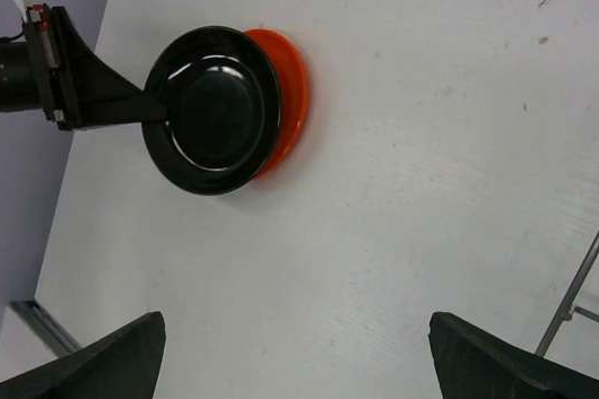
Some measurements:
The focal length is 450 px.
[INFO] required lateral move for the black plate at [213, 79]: left
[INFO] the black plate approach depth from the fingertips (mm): 346
